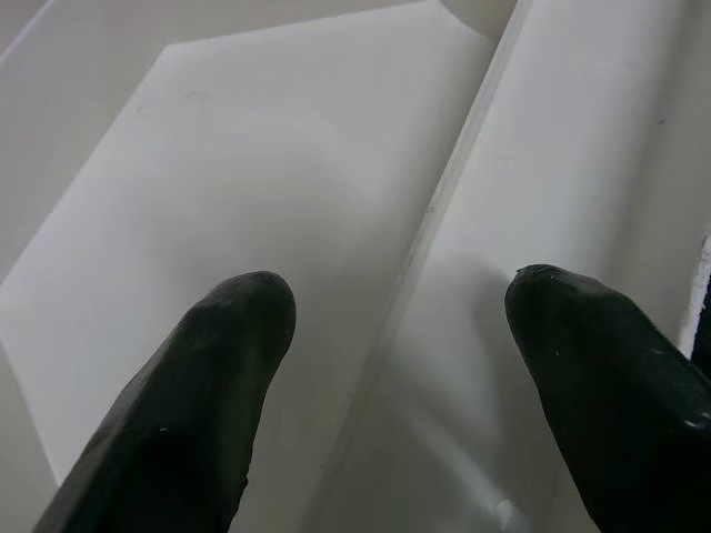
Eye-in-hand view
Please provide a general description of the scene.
The two dark, rounded fingers of a gripper extend into view from the lower left and lower right. Behind them are plain, pale panels with a raised ridge running diagonally between them. A few small marks are visible on the otherwise smooth surfaces.

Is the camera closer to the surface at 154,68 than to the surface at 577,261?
No

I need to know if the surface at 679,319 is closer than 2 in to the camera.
No

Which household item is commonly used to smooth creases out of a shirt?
A clothes iron.

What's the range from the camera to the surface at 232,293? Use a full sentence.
Relative to the camera, the surface at 232,293 sits at a depth of 3.3 in.

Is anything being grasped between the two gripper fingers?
No, nothing is grasped.

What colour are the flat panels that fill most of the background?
White or pale grey.

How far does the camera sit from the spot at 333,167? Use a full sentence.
The camera is separated from the spot at 333,167 by 6.6 in.

